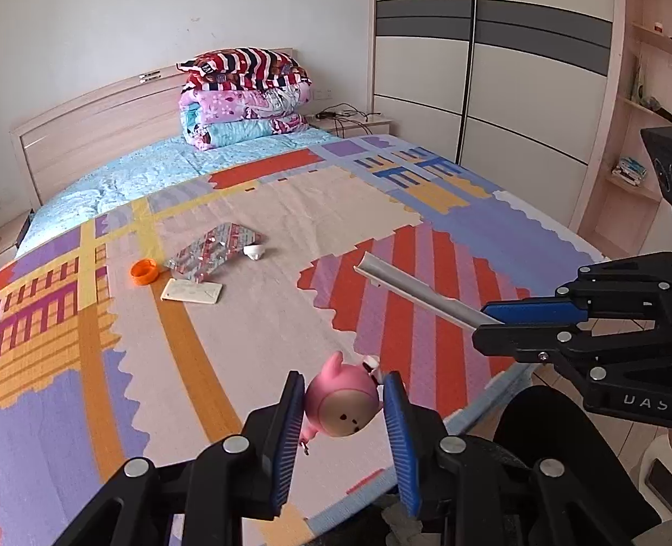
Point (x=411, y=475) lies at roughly 6.8 cm from the camera.
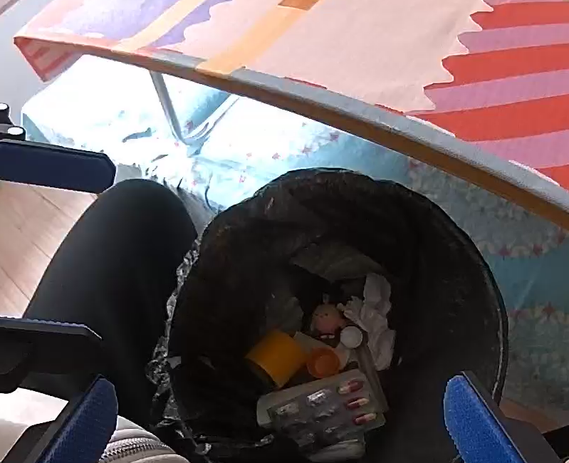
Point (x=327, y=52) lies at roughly 23.3 cm from the camera.
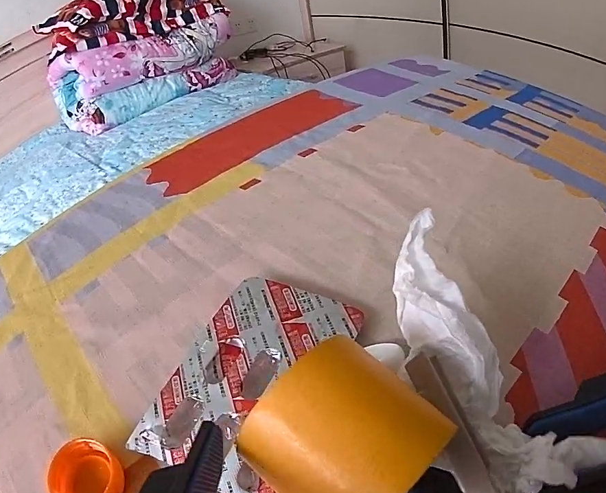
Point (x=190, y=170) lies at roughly 29.5 cm from the camera.
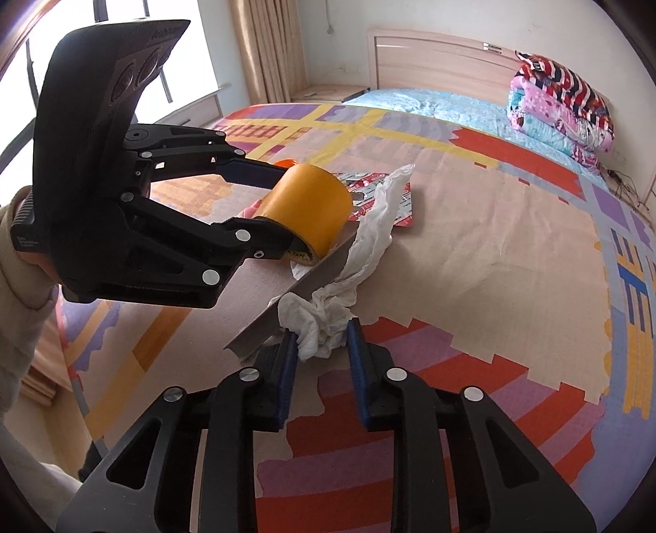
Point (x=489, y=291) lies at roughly 12.9 cm from the camera.
